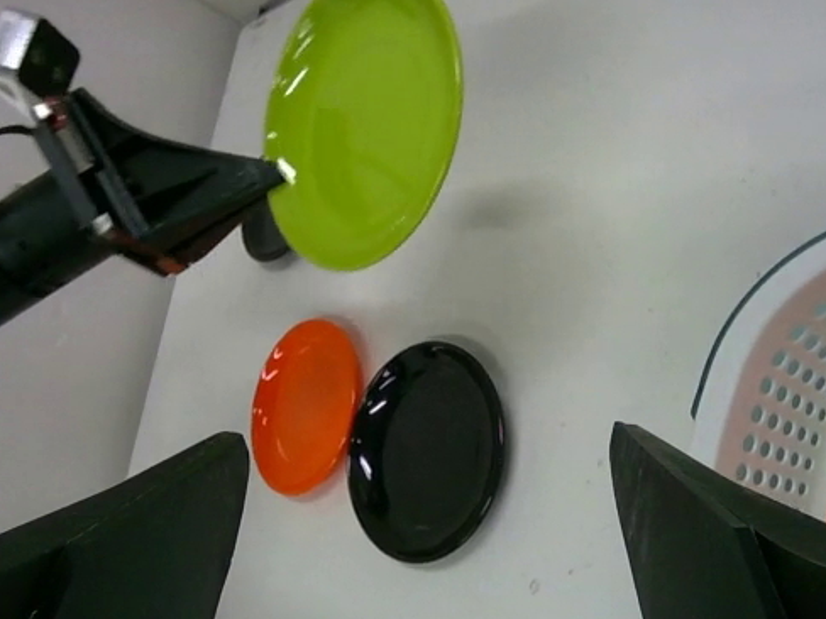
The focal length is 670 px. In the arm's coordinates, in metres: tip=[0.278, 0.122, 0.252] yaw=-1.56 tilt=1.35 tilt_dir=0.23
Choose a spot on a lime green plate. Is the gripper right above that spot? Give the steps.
Lime green plate: pixel (368, 90)
Going straight down, the gripper lands at: (781, 533)
Error right in the image ≈ -0.106 m
Error up in the image ≈ 0.215 m
Image right, in the arm's axes = (cos(yaw), sin(yaw)) = (cos(-1.56), sin(-1.56)) = (0.011, -1.000)
Image up, in the arm's axes = (-sin(yaw), cos(yaw)) = (1.000, 0.011)
Move = error right × image right + error up × image up = -0.106 × (0.011, -1.000) + 0.215 × (1.000, 0.011) = (0.214, 0.108) m
Target = tip + move = (0.278, 0.122) + (0.214, 0.108) = (0.492, 0.230) m
Distance to move = √(0.214² + 0.108²) = 0.240 m
Lined up (within 0.02 m)? 0.240 ≥ 0.02, so no
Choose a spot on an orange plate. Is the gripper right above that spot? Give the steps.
Orange plate: pixel (310, 377)
Going straight down, the gripper lands at: (781, 533)
Error right in the image ≈ -0.358 m
Error up in the image ≈ 0.165 m
Image right, in the arm's axes = (cos(yaw), sin(yaw)) = (cos(-1.56), sin(-1.56)) = (0.011, -1.000)
Image up, in the arm's axes = (-sin(yaw), cos(yaw)) = (1.000, 0.011)
Move = error right × image right + error up × image up = -0.358 × (0.011, -1.000) + 0.165 × (1.000, 0.011) = (0.161, 0.360) m
Target = tip + move = (0.278, 0.122) + (0.161, 0.360) = (0.439, 0.482) m
Distance to move = √(0.161² + 0.360²) = 0.394 m
Lined up (within 0.02 m)? 0.394 ≥ 0.02, so no
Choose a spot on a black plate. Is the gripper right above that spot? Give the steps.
Black plate: pixel (427, 435)
Going straight down, the gripper lands at: (781, 533)
Error right in the image ≈ -0.217 m
Error up in the image ≈ 0.087 m
Image right, in the arm's axes = (cos(yaw), sin(yaw)) = (cos(-1.56), sin(-1.56)) = (0.011, -1.000)
Image up, in the arm's axes = (-sin(yaw), cos(yaw)) = (1.000, 0.011)
Move = error right × image right + error up × image up = -0.217 × (0.011, -1.000) + 0.087 × (1.000, 0.011) = (0.085, 0.218) m
Target = tip + move = (0.278, 0.122) + (0.085, 0.218) = (0.363, 0.340) m
Distance to move = √(0.085² + 0.218²) = 0.234 m
Lined up (within 0.02 m)? 0.234 ≥ 0.02, so no
